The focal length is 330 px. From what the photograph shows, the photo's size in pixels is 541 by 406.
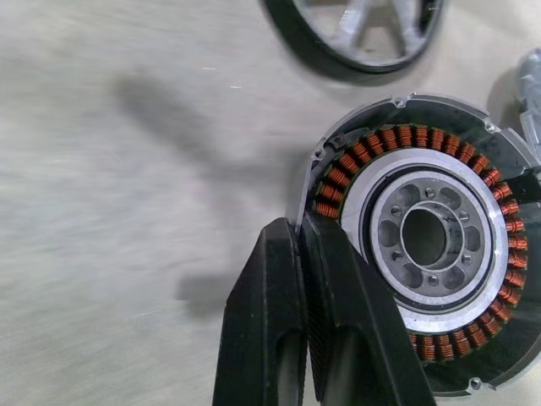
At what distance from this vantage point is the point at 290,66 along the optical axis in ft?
0.450

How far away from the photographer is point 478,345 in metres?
0.102

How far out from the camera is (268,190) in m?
0.124

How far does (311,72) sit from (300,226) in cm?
7.9

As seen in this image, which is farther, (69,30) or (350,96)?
(350,96)

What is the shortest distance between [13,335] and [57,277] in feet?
0.063

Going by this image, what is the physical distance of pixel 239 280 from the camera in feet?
0.229

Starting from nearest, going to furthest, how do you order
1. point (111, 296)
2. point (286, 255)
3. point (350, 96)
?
point (286, 255) < point (111, 296) < point (350, 96)

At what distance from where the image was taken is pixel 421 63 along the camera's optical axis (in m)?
0.172

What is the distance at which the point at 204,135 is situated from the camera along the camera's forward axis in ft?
0.396

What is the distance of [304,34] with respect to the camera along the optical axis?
0.456 feet

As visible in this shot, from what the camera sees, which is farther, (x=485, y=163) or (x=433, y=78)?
(x=433, y=78)

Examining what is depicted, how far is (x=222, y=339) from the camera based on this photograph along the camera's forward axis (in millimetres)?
60

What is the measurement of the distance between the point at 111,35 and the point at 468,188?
0.442 feet

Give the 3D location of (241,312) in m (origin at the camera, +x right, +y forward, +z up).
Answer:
(-0.005, 0.063, -0.020)

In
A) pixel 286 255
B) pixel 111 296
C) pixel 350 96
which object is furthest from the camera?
pixel 350 96

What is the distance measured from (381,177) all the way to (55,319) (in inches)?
4.31

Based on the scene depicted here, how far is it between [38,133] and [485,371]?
160 millimetres

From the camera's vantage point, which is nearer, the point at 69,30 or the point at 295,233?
the point at 295,233

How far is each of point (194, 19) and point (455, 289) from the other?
0.436 ft

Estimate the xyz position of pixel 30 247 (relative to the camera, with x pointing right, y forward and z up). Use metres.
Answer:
(-0.072, 0.101, -0.013)

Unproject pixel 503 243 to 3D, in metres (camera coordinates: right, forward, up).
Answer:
(0.080, 0.112, -0.013)

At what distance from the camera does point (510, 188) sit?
122mm
